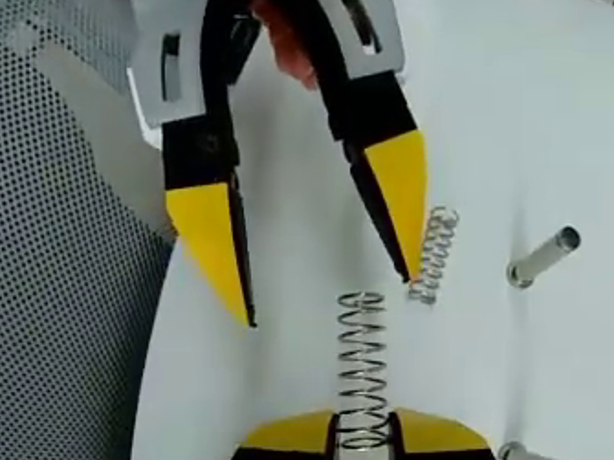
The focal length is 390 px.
1. How far away does the spot at pixel (x=290, y=180) sit from the point where this was shot? I need it in centimetres. Reply in plain English.
Estimated at 23.0 centimetres.
2. How far away does the spot at pixel (x=594, y=13) sit from the point where this was shot? I need it in centimetres. Reply in plain English.
Estimated at 29.2 centimetres.
3. How far away does the spot at pixel (x=184, y=228) sit from the point where this was shot? I need it in centimetres. Reply in plain English.
Estimated at 11.8 centimetres.
4. How far away does the spot at pixel (x=160, y=76) sit from the point where this was shot? I need it in centimetres. Reply in plain English.
Estimated at 11.4 centimetres.
5. How far away does the spot at pixel (x=226, y=294) sit from the point where this was shot? I need it in centimetres. Reply in plain English.
Estimated at 12.1 centimetres.
6. How far away does the spot at pixel (x=37, y=175) sit from the point where this was shot? I need it in centimetres. Reply in plain English.
Estimated at 16.8 centimetres.
